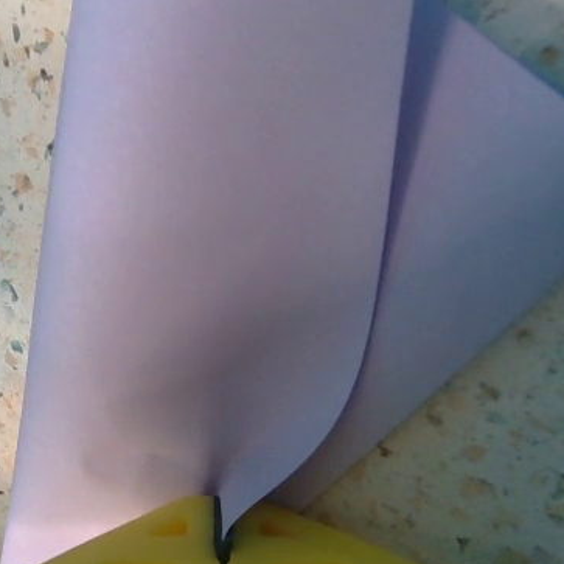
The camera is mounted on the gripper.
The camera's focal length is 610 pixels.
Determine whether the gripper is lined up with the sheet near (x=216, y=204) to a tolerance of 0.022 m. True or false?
False.

